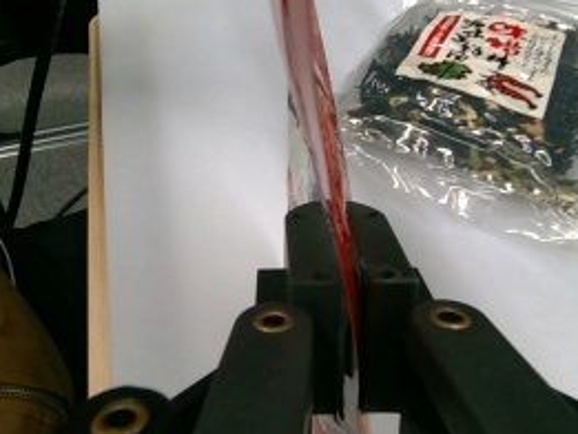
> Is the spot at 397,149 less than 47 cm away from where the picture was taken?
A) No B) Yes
B
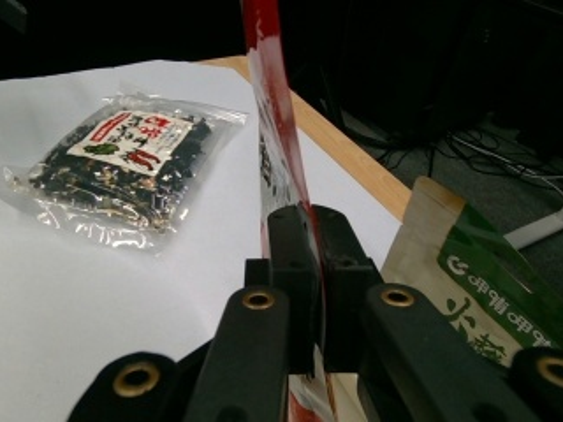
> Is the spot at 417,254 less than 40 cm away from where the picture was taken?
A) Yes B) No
A
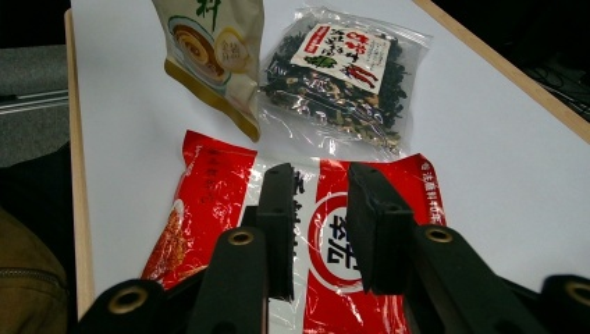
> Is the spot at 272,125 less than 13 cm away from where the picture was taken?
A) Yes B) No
B
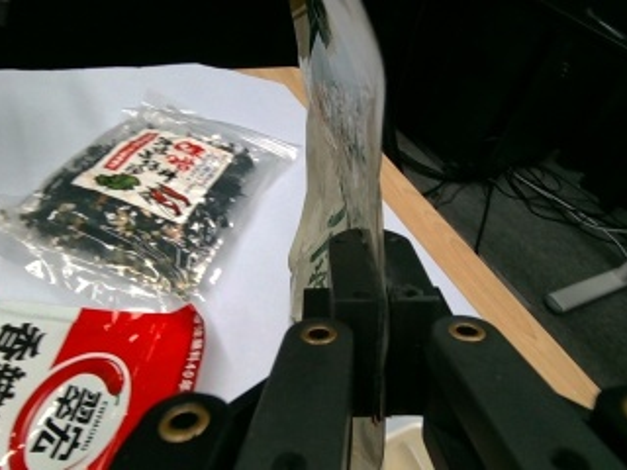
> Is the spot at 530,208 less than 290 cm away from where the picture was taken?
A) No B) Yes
B
